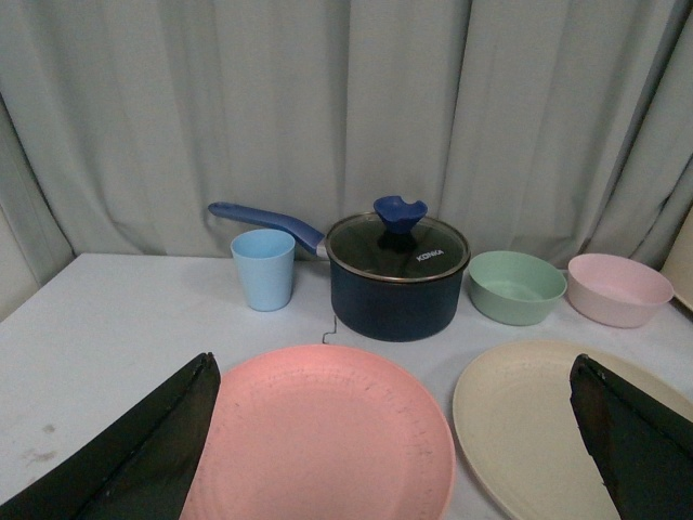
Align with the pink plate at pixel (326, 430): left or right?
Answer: left
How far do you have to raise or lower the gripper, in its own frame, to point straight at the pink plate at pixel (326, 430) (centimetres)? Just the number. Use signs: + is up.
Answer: -25.4
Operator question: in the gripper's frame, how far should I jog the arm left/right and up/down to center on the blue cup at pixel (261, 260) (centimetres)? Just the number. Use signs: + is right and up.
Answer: (-10.4, -17.0)
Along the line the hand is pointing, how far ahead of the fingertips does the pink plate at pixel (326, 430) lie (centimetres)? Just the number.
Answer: 18.6
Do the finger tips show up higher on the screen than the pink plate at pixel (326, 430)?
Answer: yes
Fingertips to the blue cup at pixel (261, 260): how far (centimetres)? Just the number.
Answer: 40.3
